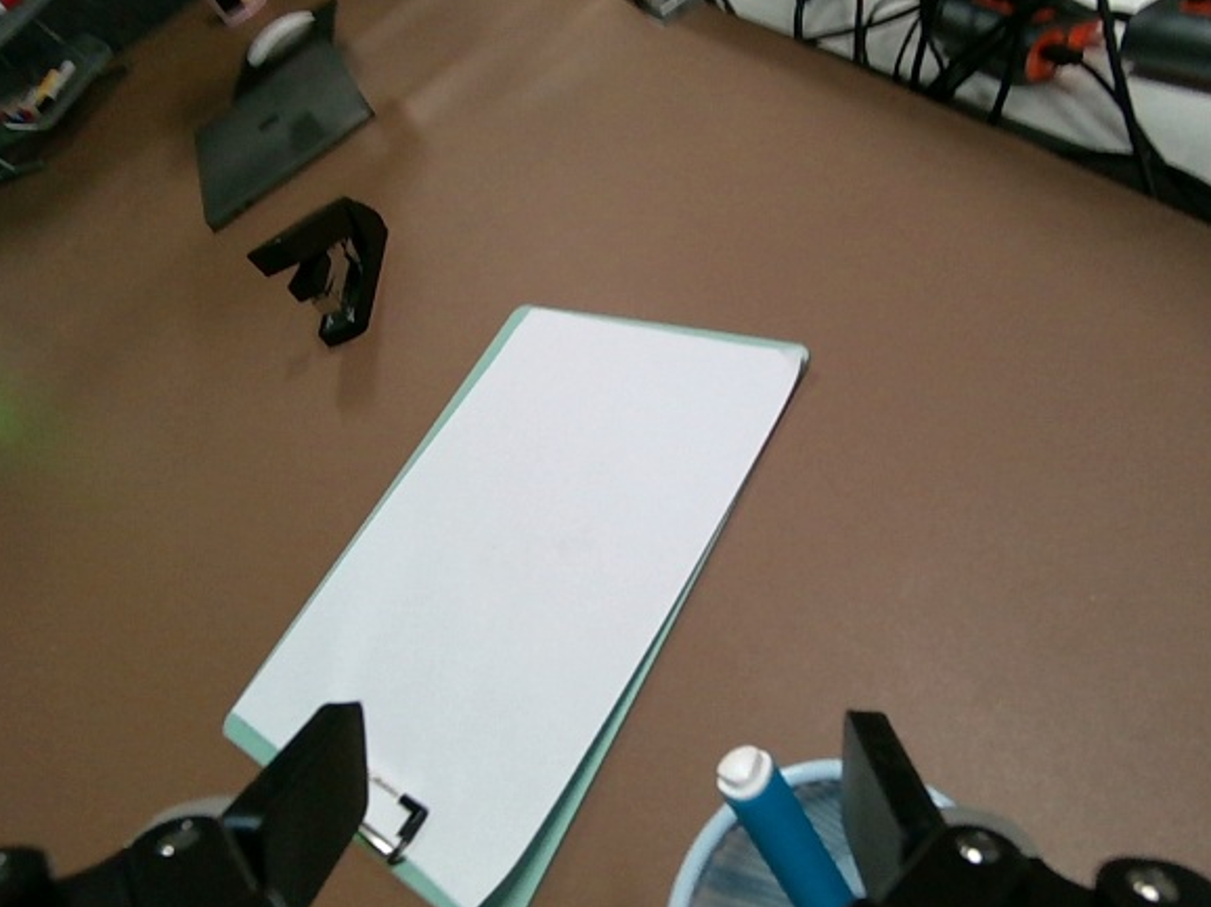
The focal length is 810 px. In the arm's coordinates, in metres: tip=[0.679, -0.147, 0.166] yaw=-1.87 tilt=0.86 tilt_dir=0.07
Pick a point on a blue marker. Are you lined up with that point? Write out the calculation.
Blue marker: pixel (797, 853)
Where the gripper would land if it went straight down: (725, 804)
Gap right in the picture ≈ 0.020 m
Gap up in the picture ≈ -0.015 m
Picture right, in the arm's axes = (cos(yaw), sin(yaw)) = (cos(-1.87), sin(-1.87)) = (-0.295, -0.956)
Picture up, in the arm's axes = (-sin(yaw), cos(yaw)) = (0.956, -0.295)
Move = gap right · picture right + gap up · picture up = 0.020 · (-0.295, -0.956) + (-0.015) · (0.956, -0.295) = (-0.020, -0.015) m
Goal = tip + move = (0.679, -0.147) + (-0.020, -0.015) = (0.659, -0.162) m
Length of the move = √((-0.020)² + (-0.015)²) = 0.025 m
Lined up (within 0.02 m)? 0.025 ≥ 0.02, so no
